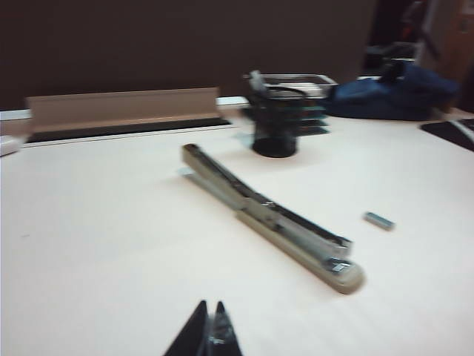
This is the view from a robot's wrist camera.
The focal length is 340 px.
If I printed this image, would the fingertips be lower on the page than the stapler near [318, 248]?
yes
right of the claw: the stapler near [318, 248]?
yes
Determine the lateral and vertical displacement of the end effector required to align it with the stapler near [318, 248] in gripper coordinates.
right by 85 mm, down by 153 mm
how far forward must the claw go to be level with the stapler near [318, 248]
roughly 206 mm
